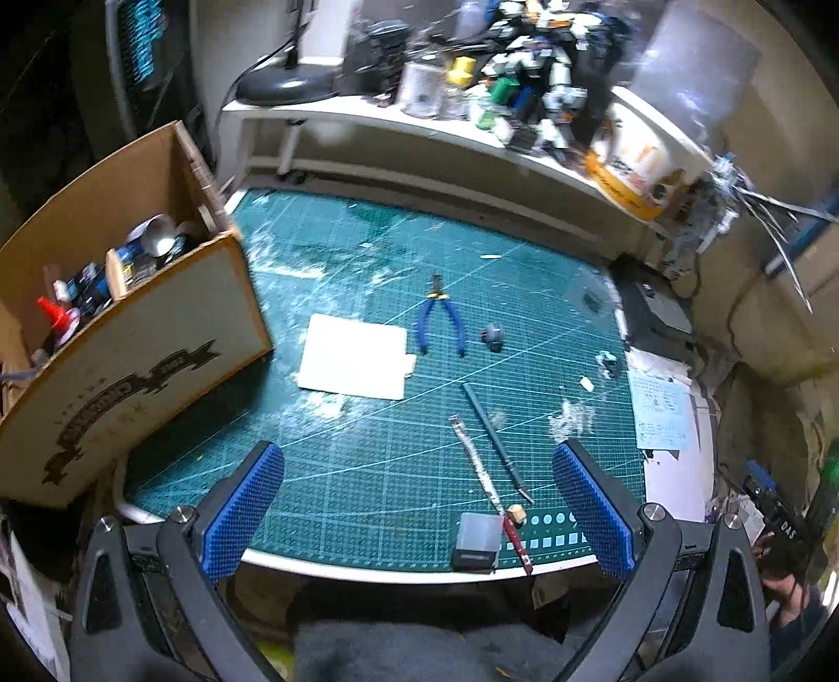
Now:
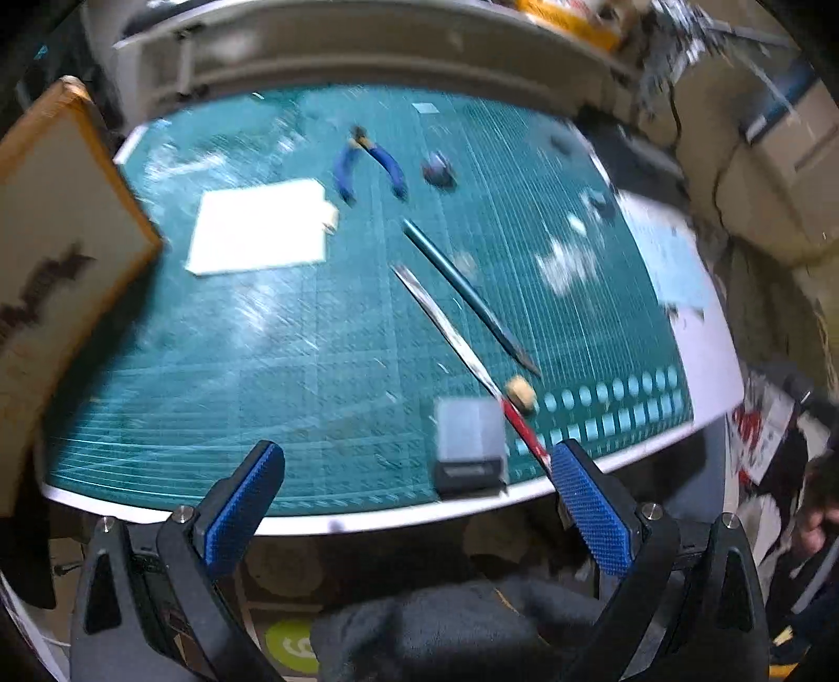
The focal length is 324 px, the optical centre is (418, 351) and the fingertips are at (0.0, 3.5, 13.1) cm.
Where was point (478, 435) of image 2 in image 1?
[484, 536]
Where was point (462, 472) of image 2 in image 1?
[470, 557]
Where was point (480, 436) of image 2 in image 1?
[485, 536]
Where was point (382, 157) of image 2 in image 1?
[453, 314]
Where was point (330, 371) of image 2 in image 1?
[396, 480]
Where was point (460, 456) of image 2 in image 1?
[471, 547]
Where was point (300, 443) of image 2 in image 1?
[369, 524]
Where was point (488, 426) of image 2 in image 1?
[491, 531]
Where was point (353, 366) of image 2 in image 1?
[412, 479]
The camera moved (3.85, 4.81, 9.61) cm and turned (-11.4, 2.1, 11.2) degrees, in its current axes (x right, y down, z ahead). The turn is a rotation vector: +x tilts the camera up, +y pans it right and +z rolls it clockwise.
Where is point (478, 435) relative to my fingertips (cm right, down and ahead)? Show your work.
In image 1: (484, 536)
Lens distortion: too large to triangulate
Estimated depth ≈ 17.0 cm
Right of the camera ≈ 3.2 cm
Down from the camera ≈ 4.6 cm
From the fingertips = (right, down, depth) - fingertips = (3.2, 4.6, 17.0) - (0.0, 3.5, 13.1) = (3.2, 1.1, 3.9) cm
Is that point where the fingertips would close? no
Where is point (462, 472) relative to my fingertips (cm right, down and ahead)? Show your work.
In image 1: (470, 557)
Lens distortion: too large to triangulate
Estimated depth ≈ 16.1 cm
Right of the camera ≈ 2.3 cm
Down from the camera ≈ 6.4 cm
From the fingertips = (right, down, depth) - fingertips = (2.3, 6.4, 16.1) - (0.0, 3.5, 13.1) = (2.3, 2.9, 3.0) cm
Is that point where the fingertips would close? no
